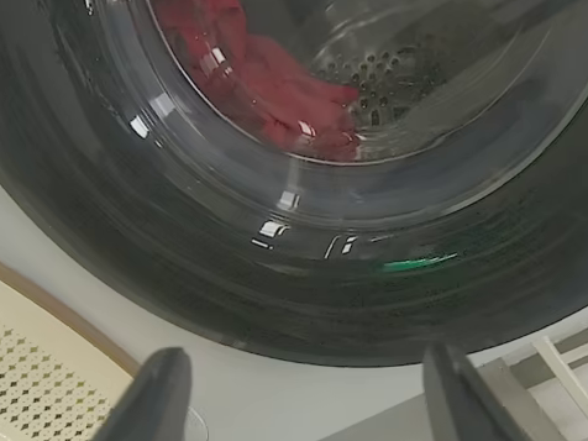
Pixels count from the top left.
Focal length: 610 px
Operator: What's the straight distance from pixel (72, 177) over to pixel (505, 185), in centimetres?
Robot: ~28.4cm
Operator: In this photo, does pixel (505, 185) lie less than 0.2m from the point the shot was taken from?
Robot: nope
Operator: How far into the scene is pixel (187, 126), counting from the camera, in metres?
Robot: I'd say 0.434m.
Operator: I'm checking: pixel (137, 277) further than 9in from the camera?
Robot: yep
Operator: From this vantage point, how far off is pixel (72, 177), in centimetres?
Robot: 40.2cm or so.
